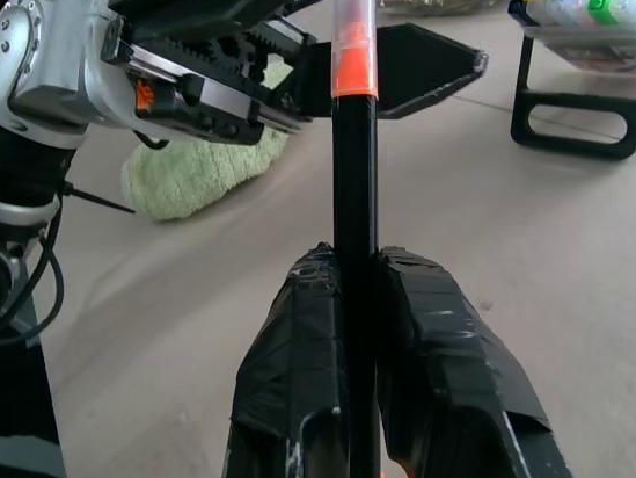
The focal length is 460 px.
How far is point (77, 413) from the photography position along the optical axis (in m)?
0.254

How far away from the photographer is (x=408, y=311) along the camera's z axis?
68 millimetres

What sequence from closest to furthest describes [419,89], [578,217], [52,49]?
[419,89], [52,49], [578,217]

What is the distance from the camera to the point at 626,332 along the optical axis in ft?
0.609

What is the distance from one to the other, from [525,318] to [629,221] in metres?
0.081

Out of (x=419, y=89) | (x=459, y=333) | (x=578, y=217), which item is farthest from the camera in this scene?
(x=578, y=217)

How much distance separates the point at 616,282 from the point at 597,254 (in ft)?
0.062

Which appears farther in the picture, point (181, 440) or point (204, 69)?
point (181, 440)

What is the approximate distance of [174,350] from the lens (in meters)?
0.261

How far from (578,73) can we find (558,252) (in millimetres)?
180

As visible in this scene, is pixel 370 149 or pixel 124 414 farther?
pixel 124 414

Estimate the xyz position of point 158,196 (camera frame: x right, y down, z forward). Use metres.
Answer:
(-0.124, -0.033, 0.349)

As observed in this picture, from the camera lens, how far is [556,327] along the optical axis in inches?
7.75

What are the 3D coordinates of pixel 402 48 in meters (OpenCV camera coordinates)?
(0.025, -0.056, 0.132)

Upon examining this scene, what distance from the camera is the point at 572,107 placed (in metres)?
0.276

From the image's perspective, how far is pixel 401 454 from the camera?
6.9cm

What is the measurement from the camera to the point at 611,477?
15.2cm

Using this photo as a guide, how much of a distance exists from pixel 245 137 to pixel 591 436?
165 millimetres

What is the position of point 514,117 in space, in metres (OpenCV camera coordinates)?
(0.129, -0.080, 0.299)

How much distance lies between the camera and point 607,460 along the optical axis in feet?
0.510

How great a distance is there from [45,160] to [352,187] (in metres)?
0.199

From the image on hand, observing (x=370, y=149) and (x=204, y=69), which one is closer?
(x=370, y=149)

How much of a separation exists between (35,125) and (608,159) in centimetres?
30.7
